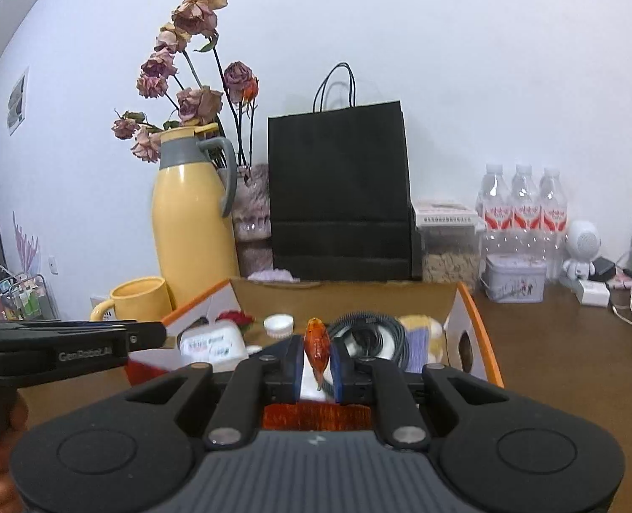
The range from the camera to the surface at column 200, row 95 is 46.2 centimetres.
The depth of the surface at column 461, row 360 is 27.6 centimetres.
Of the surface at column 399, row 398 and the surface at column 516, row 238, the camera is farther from the surface at column 516, row 238.
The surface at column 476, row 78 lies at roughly 48.0 centimetres from the camera.
